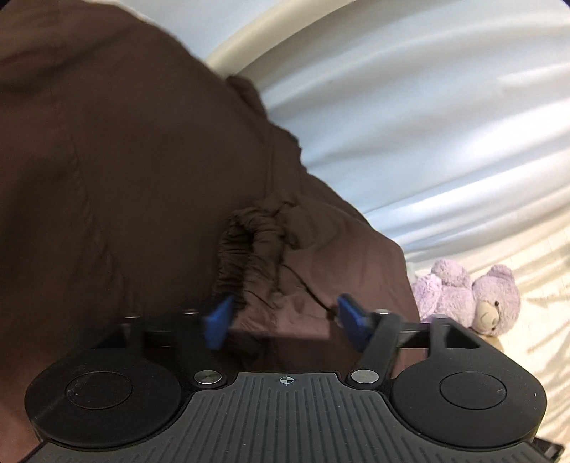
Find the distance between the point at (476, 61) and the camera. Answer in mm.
248mm.

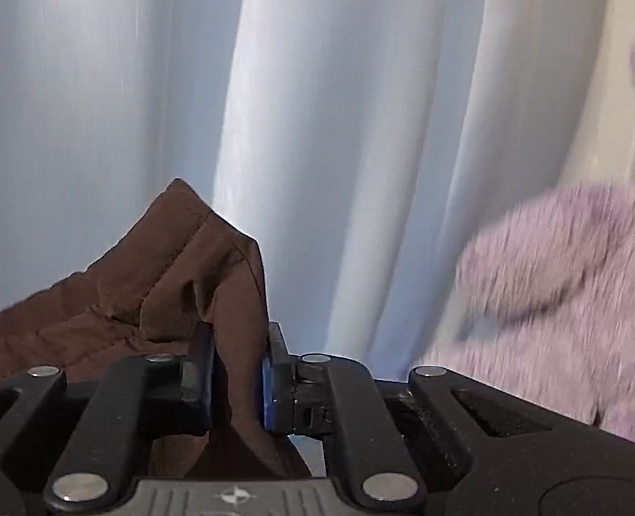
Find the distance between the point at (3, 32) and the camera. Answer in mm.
204mm.

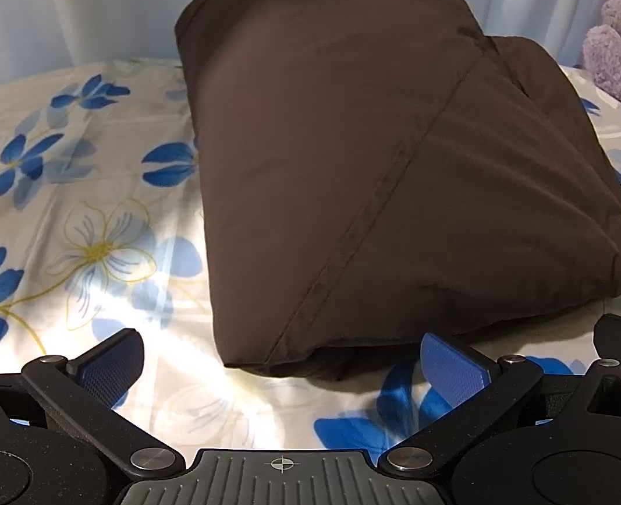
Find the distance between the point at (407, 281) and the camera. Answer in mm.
192mm.

